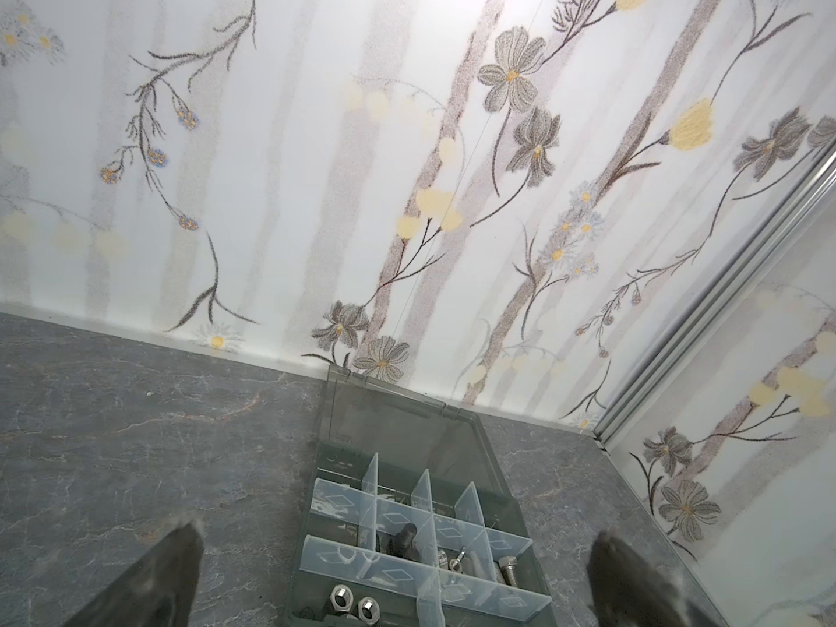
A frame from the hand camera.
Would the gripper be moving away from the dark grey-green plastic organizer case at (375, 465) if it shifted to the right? Yes.
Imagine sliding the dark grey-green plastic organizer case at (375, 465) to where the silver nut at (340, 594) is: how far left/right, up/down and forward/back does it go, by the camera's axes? 3 centimeters left / 10 centimeters down / 8 centimeters back.
